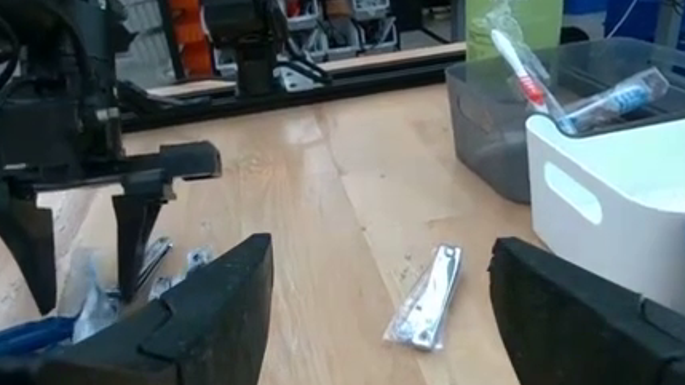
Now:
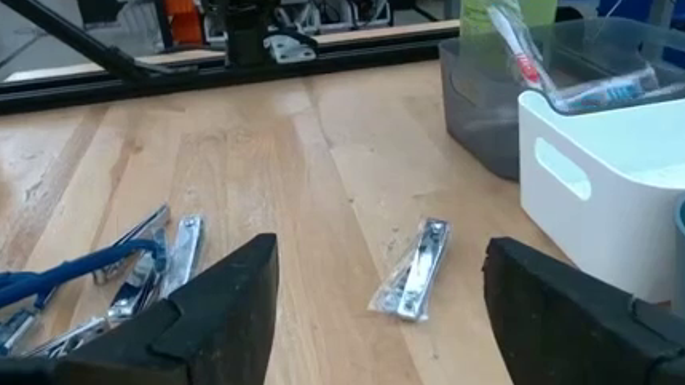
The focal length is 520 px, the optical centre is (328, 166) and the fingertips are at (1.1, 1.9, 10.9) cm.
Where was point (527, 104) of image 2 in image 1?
[535, 129]
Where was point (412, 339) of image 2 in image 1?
[428, 369]
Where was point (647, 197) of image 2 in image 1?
[658, 221]
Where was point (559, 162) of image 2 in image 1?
[569, 186]
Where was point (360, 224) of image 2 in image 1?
[372, 252]
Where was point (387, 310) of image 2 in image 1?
[402, 340]
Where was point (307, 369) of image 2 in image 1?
out of view
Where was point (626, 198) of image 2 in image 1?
[637, 223]
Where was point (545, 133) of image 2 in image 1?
[553, 157]
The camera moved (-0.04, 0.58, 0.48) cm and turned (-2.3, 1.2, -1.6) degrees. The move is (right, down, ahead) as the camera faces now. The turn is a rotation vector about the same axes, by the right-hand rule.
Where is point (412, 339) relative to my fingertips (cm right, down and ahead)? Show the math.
Match in image 1: (428, 369)
Lens distortion: small
With the camera's turn undone = (428, 369) rotated by (2.3, -1.2, 1.6) degrees = (410, 347)
Parallax in y = 347 - 339 = 8 px, too small to triangulate
Depth by eye: about 27.7 cm
Right of the camera = (x - centre x) * depth / focal length = (412 - 328) * 27.7 / 520 = 4.5 cm
Down from the camera = (y - centre y) * depth / focal length = (339 - 166) * 27.7 / 520 = 9.2 cm
From the fingertips = (right, down, depth) - fingertips = (4.5, 9.2, 27.7) - (1.1, 1.9, 10.9) = (3.4, 7.3, 16.8) cm
Would the fingertips close on that exact spot? no
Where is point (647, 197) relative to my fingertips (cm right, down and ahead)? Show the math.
Match in image 1: (658, 221)
Lens distortion: small
With the camera's turn undone = (658, 221) rotated by (2.3, -1.2, 1.6) degrees = (640, 208)
Parallax in y = 208 - 197 = 11 px
Pixels from centre = 208 - 166 = 42 px
Depth = (focal length * move down - pixels from centre * move ahead) / parallax = (520 * 0.58 - 42 * 0.48) / 11 = (301.6 - 20.16) / 11 = 281.44 / 11 = 25.6 cm
Right of the camera = (x - centre x) * depth / focal length = (647 - 328) * 25.6 / 520 = 15.7 cm
Down from the camera = (y - centre y) * depth / focal length = (197 - 166) * 25.6 / 520 = 1.5 cm
From the fingertips = (right, down, depth) - fingertips = (15.7, 1.5, 25.6) - (1.1, 1.9, 10.9) = (14.6, -0.4, 14.7) cm
Would the fingertips close on that exact spot? no
